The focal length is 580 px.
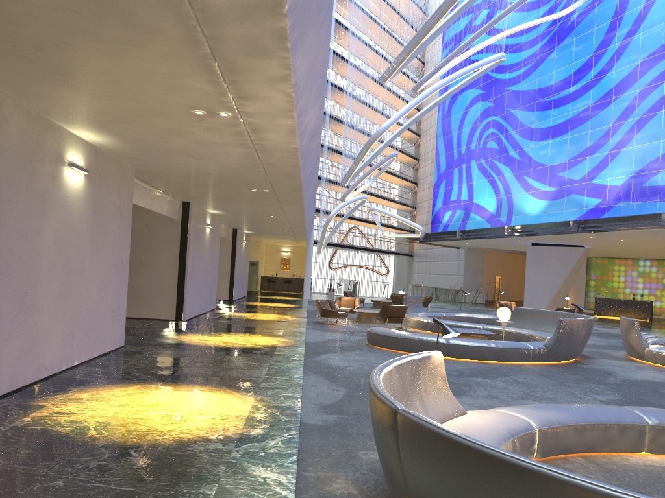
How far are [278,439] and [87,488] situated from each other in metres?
1.95

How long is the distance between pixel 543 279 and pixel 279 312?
1919 cm

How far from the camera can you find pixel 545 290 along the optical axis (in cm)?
3404

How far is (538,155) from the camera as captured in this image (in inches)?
1257

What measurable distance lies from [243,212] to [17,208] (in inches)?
482

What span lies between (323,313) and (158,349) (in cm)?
785

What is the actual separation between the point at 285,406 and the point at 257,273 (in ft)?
107

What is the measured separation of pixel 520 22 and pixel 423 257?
91.1 feet

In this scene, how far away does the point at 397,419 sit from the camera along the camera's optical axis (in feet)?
10.1

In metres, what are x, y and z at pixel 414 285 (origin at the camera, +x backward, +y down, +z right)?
(-60.62, 1.79, 8.58)

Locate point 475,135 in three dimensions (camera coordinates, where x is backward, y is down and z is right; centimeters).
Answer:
(-3797, -877, 940)

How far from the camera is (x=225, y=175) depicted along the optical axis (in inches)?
447

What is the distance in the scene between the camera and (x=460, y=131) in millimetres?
39695

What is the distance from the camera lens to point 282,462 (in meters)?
5.04

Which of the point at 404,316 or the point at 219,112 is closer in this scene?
the point at 219,112

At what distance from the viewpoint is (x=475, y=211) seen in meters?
37.5

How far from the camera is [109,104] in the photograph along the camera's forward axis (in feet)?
21.7

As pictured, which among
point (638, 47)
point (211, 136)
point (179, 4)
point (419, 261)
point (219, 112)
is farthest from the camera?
point (419, 261)

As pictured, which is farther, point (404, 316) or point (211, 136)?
point (404, 316)

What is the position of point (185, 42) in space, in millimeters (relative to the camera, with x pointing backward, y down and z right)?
(-4612, -1815, -1179)

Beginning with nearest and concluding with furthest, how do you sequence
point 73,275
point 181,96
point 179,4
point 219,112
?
1. point 179,4
2. point 181,96
3. point 219,112
4. point 73,275

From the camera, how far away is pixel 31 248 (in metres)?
7.20

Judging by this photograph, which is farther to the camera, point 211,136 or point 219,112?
point 211,136
